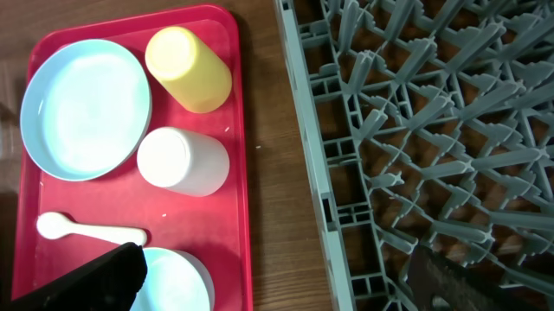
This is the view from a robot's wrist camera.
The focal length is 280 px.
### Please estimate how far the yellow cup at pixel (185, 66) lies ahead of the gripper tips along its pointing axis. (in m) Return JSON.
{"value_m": 0.204}

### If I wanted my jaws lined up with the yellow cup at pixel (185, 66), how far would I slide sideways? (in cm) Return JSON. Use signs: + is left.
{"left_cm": 8.5}

